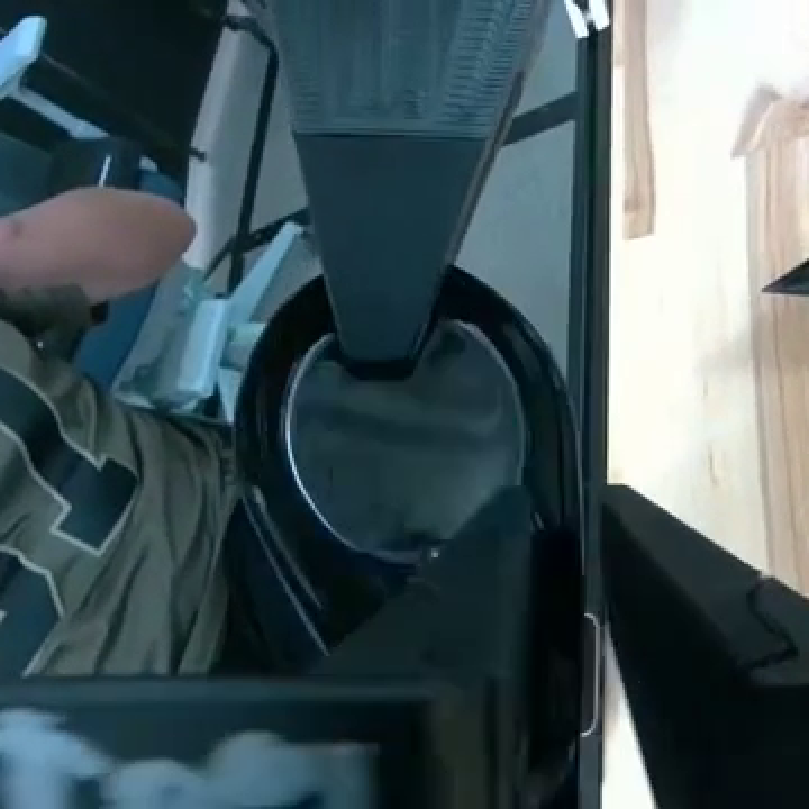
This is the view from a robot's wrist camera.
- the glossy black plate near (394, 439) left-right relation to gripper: left
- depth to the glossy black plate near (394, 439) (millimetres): 133
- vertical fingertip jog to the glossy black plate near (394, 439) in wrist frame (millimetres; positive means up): +2
